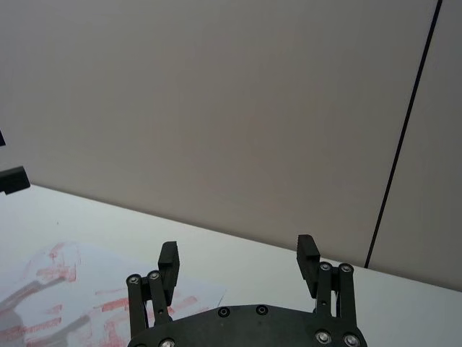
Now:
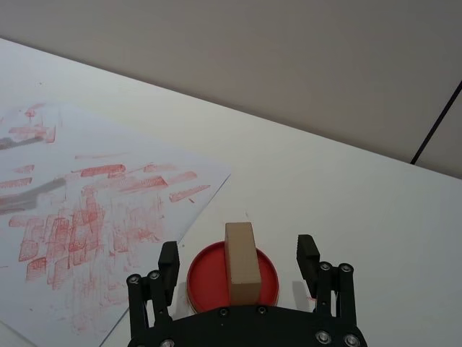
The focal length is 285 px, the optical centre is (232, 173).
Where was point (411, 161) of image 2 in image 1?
[365, 265]
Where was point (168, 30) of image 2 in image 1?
[165, 174]
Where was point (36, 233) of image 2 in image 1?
out of view
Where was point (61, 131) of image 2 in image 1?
[81, 269]
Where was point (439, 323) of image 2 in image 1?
out of view
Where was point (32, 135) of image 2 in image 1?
[56, 276]
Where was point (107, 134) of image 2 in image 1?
[120, 268]
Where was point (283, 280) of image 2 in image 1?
out of view
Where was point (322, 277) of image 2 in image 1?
on the gripper
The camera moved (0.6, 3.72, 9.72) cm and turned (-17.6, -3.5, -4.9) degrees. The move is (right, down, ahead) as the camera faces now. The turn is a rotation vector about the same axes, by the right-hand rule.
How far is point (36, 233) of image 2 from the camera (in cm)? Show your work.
Match in image 1: out of view, so can't triangulate
Depth ≈ 21.8 cm
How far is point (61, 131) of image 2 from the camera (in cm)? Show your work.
Match in image 1: (81, 269)
Lens distortion: small
Without the rotation = (81, 269) rotated by (17.6, 3.5, 4.9) degrees = (105, 165)
Shift in x = 105 - 61 = 44 px
Pixels from centre = 105 - 232 = -127 px
Depth = (focal length * move right - pixels from centre * move ahead) / shift = (285 * 0.6 - (-127) * 9.72) / 44 = (171 - (-1234.44)) / 44 = 1405.44 / 44 = 31.9 cm
